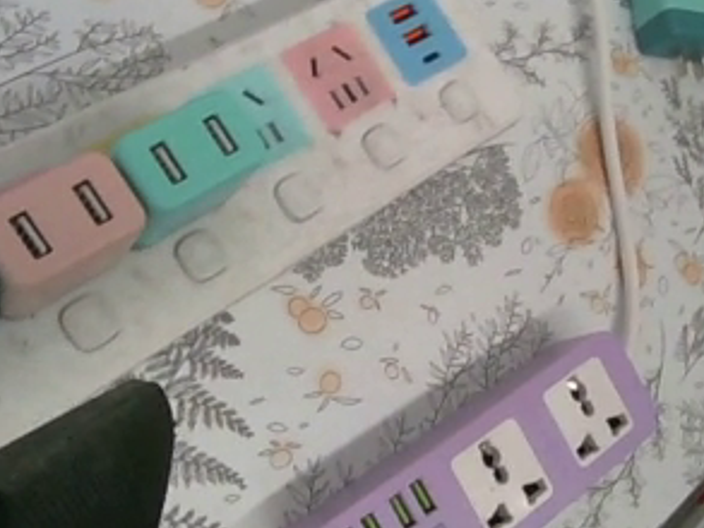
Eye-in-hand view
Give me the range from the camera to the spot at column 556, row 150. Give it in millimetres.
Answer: 429 millimetres or so.
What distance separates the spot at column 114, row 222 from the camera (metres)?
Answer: Roughly 0.258 metres from the viewpoint.
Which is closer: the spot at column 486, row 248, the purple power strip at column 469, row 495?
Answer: Going with the purple power strip at column 469, row 495.
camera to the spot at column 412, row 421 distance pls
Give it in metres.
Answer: 0.365 metres from the camera.
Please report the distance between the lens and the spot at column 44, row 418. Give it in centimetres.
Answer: The camera is 28.2 centimetres from the spot at column 44, row 418.
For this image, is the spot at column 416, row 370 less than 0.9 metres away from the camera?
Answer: Yes.
